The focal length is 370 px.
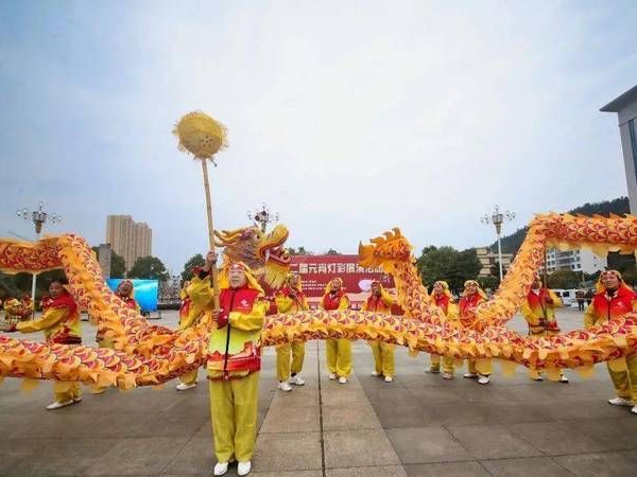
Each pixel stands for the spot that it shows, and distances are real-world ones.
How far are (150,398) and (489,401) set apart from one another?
4665 mm

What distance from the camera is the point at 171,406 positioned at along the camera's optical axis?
488cm

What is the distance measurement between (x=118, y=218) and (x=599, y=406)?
59779 millimetres

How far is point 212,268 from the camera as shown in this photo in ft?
11.0

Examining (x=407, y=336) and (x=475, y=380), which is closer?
(x=407, y=336)

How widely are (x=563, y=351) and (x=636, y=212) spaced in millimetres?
51207

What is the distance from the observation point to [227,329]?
3.10 meters

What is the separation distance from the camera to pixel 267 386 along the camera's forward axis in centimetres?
584

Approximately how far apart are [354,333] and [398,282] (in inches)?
35.5

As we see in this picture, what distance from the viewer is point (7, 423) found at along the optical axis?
428 cm

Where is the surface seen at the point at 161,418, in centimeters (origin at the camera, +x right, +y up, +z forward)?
(-183, -211, 440)

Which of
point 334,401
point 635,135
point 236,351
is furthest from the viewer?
point 635,135

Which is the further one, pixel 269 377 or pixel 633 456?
pixel 269 377

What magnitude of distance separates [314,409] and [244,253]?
2.10m

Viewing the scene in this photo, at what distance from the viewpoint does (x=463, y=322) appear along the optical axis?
4.08 m

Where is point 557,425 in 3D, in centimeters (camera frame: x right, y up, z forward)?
(252, -198, 384)

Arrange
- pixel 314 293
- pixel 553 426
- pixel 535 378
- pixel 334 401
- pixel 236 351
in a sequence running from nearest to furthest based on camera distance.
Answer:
pixel 236 351 → pixel 553 426 → pixel 334 401 → pixel 535 378 → pixel 314 293

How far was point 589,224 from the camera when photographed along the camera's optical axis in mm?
4280

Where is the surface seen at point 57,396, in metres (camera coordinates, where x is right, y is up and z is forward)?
(-3.41, -2.09, 4.95)

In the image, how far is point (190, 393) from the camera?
5.58m

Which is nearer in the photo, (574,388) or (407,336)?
(407,336)

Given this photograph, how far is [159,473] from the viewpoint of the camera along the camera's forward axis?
302 cm

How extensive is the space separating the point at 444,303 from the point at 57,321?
5940 millimetres
